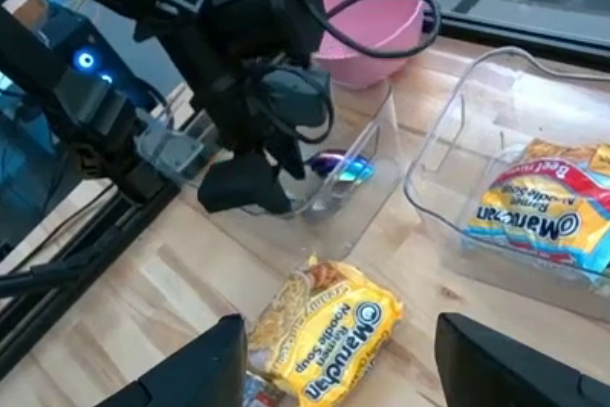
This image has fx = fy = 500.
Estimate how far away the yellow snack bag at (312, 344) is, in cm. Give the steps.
True size ≈ 11.5 cm
Edge pixels: (281, 387), (363, 275)
Size in pixels = √((363 - 281)² + (387 - 275)²) = 139 px
Distance from the camera = focal length × true size / size in pixels = 500 × 11.5 / 139 = 41.4 cm
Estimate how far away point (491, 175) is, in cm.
46.8
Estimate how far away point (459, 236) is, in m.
0.45
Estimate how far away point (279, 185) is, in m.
0.45
